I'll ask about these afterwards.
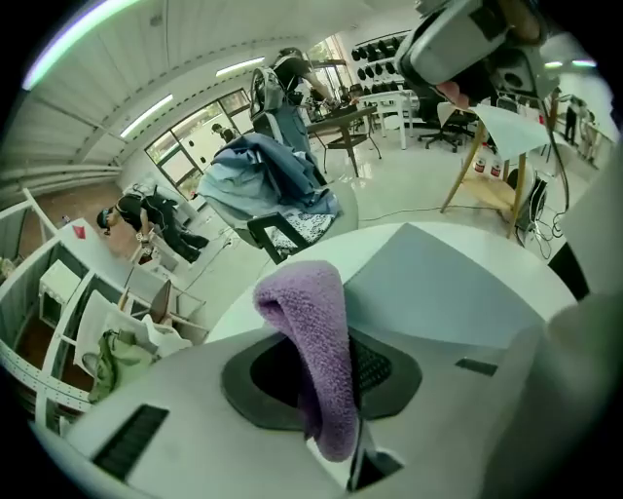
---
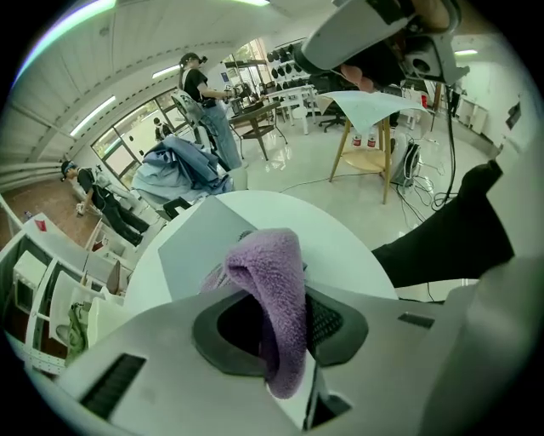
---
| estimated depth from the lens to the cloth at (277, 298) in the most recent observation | 0.2 feet |
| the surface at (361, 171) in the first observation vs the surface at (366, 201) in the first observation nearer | the surface at (366, 201) in the first observation |
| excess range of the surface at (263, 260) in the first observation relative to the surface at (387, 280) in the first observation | 3.7 feet |
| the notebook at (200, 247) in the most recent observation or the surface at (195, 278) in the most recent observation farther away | the notebook at (200, 247) in the most recent observation |
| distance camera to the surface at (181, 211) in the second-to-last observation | 10.6 feet |
